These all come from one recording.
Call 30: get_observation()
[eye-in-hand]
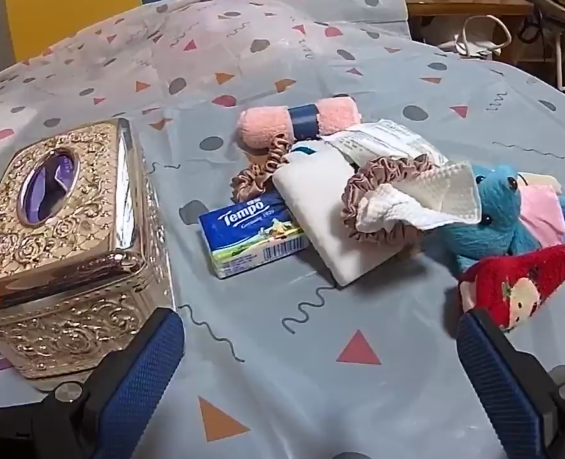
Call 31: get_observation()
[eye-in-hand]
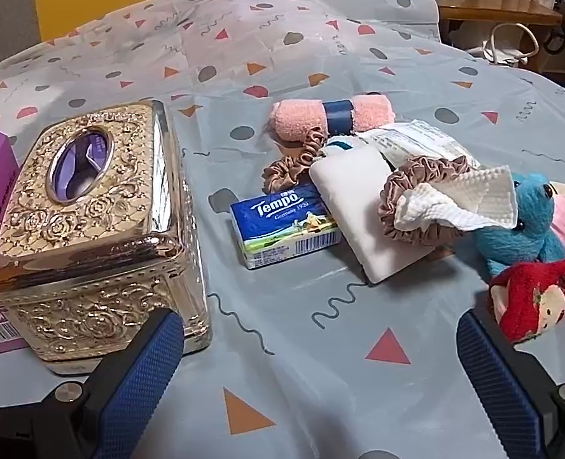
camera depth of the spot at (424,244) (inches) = 10.3
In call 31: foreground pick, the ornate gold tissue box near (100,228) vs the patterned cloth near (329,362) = ornate gold tissue box
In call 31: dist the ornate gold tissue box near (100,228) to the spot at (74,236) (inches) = 0.6
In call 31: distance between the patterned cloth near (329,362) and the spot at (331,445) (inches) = 2.2
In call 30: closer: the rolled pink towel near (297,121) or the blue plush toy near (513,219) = blue plush toy
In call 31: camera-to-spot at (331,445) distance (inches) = 7.4
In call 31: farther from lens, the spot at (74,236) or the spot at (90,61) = spot at (90,61)
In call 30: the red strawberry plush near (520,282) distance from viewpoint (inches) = 8.6
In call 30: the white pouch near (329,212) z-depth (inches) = 10.9
